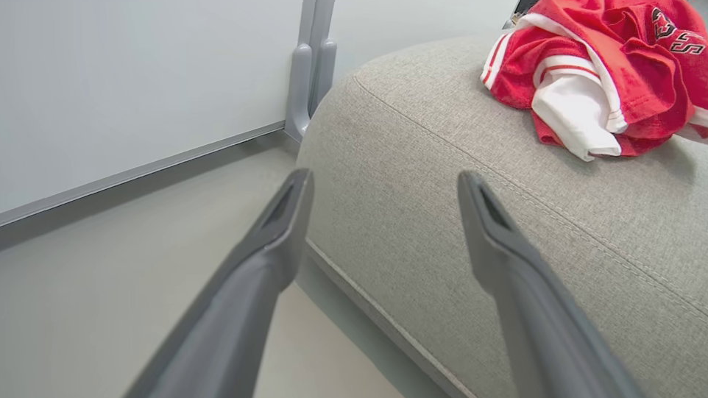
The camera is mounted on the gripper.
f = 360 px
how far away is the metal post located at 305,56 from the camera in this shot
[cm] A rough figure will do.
63cm.
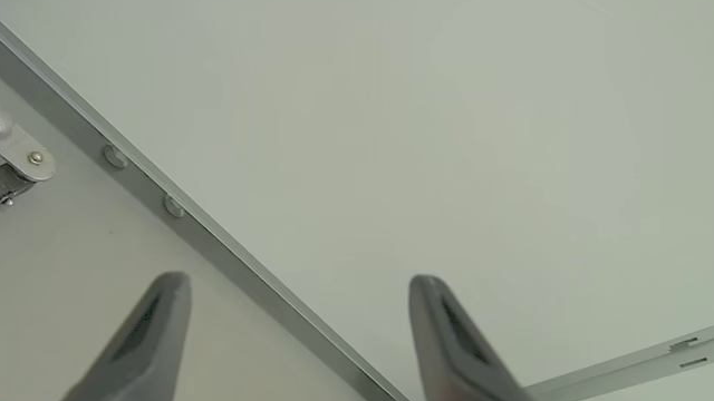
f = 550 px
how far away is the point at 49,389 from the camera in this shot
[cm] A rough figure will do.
49cm.
